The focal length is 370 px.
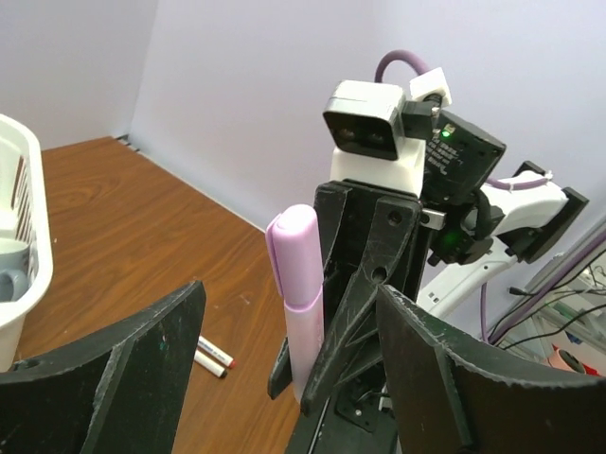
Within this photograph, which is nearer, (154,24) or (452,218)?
(452,218)

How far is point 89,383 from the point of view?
0.232 ft

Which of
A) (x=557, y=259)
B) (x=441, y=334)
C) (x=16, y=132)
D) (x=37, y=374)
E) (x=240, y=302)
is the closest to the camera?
(x=37, y=374)

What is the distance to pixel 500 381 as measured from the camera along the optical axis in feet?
0.18

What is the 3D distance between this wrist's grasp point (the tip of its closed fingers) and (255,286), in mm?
592

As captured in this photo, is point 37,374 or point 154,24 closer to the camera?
point 37,374

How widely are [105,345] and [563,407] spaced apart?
0.09 metres

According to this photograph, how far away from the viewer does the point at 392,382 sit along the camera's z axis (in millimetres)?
117

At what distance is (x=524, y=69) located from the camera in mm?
647

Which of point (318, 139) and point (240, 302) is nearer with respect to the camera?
point (240, 302)

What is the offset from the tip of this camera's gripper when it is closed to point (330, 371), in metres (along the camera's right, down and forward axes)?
(0.019, 0.049, 0.042)

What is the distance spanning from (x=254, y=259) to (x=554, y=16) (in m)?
0.69

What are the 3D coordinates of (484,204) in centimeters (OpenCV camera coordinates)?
(15.0, -2.2, 31.5)

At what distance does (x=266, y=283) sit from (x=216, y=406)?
11.12 inches

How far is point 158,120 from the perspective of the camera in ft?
3.08

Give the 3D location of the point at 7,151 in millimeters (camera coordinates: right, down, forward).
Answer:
(-442, -115, 534)

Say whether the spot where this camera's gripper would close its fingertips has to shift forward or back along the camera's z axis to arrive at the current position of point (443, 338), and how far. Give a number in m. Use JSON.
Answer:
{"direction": "back", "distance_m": 0.059}

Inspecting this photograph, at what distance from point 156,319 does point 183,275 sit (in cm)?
59.0

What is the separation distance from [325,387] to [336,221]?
0.301 feet

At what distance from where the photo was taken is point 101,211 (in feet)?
2.27

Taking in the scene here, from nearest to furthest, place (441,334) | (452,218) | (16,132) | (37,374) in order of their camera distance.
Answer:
(37,374) → (441,334) → (452,218) → (16,132)

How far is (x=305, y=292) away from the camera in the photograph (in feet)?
0.53

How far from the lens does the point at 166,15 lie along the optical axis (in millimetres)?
824

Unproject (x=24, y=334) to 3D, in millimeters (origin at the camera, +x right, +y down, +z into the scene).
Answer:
(-361, 132, 462)

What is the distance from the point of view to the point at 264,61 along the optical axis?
0.79 meters

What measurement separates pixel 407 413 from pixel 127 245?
2.166 ft

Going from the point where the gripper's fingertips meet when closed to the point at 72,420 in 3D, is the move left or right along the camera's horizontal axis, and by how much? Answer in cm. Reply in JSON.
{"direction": "left", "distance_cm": 3.5}
